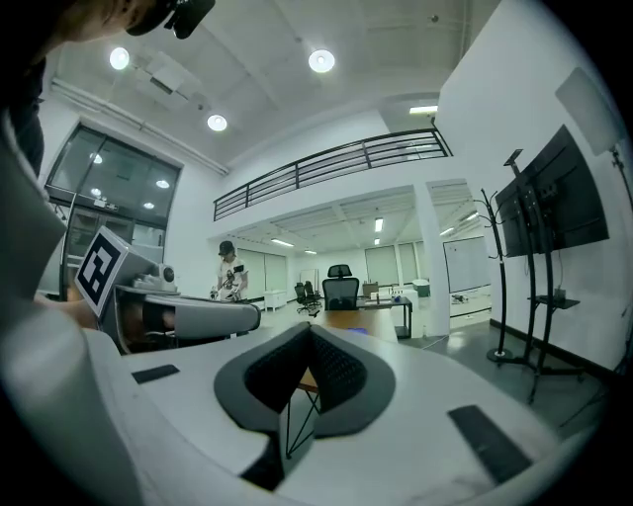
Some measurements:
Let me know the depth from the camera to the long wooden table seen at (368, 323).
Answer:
0.89m
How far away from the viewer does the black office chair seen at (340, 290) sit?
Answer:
1.97m
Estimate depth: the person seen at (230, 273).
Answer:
1.78m
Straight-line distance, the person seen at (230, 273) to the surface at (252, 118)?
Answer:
3.95m
